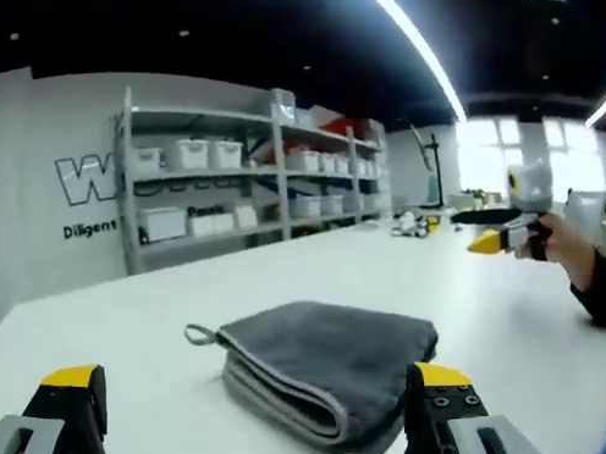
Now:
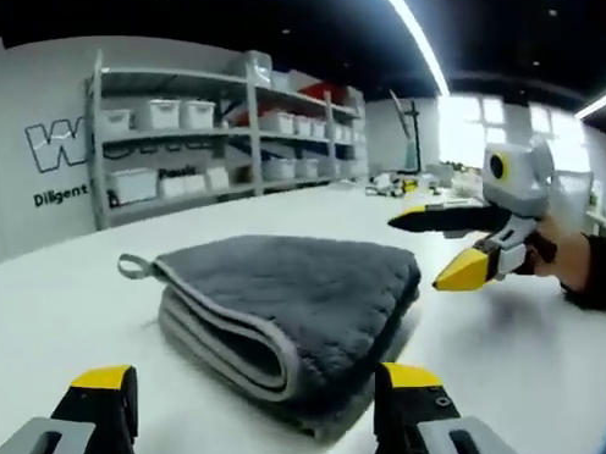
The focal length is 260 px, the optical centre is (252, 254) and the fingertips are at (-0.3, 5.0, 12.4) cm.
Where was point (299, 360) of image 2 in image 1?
[348, 417]
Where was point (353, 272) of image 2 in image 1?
[383, 345]
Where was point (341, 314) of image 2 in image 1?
[375, 380]
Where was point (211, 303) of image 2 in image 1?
[274, 372]
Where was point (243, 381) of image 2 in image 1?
[305, 431]
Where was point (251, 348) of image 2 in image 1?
[311, 408]
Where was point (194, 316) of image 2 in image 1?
[259, 380]
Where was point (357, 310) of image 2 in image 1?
[386, 376]
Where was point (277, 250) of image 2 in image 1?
[323, 320]
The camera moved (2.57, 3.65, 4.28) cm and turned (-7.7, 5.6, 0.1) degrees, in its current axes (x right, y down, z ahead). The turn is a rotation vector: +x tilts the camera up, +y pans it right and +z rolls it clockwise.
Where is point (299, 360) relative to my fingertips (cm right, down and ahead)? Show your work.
Match in image 1: (348, 417)
Lens distortion: too large to triangulate
Estimated depth ≈ 10.1 cm
Right of the camera ≈ 1.9 cm
Down from the camera ≈ 4.4 cm
From the fingertips = (right, down, depth) − fingertips = (1.9, 4.4, 10.1) − (-0.3, 5.0, 12.4) = (2.2, -0.6, -2.3) cm
Between the fingers? maybe
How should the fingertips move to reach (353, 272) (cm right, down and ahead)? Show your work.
Match in image 1: (383, 345)
Lens distortion: too large to triangulate
Estimated depth ≈ 16.3 cm
Right of the camera ≈ 6.7 cm
Down from the camera ≈ 1.2 cm
From the fingertips = (right, down, depth) − fingertips = (6.7, 1.2, 16.3) − (-0.3, 5.0, 12.4) = (7.0, -3.8, 3.9) cm
Between the fingers? no
